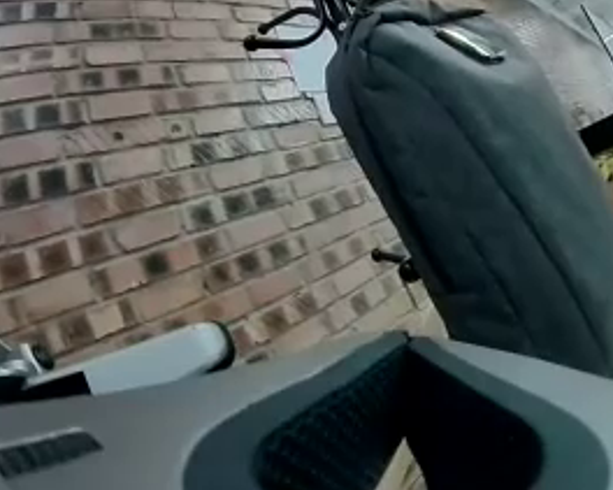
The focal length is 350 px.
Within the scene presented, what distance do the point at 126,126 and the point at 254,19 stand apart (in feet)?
1.464

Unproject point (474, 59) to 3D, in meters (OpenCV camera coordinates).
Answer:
(0.141, -0.161, 0.251)

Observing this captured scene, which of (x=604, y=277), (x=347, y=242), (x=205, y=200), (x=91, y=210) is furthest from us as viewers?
(x=347, y=242)

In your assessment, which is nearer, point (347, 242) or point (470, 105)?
point (470, 105)

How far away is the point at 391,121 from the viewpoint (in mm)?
241

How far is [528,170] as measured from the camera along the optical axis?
0.703 ft

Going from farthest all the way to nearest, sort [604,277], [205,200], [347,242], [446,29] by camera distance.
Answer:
[347,242] → [205,200] → [446,29] → [604,277]

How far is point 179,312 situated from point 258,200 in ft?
0.866

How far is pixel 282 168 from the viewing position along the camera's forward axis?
787 millimetres

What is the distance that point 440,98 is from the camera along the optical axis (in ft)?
0.738

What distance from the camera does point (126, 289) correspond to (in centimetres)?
60.5

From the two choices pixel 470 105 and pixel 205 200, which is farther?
pixel 205 200

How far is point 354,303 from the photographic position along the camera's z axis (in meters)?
0.805

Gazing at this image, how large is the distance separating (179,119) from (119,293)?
346mm

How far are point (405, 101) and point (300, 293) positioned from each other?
1.845 ft

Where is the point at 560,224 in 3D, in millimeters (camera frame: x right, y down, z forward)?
(182, -8, 211)

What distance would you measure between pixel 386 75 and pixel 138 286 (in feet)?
1.793

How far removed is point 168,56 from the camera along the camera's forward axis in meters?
0.702

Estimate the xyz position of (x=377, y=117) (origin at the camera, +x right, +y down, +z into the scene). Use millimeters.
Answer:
(50, -95, 247)

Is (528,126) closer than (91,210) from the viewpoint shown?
Yes

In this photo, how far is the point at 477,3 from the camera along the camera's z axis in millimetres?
1598

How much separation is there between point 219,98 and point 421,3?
55.6cm

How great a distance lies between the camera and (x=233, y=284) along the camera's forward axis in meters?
0.692
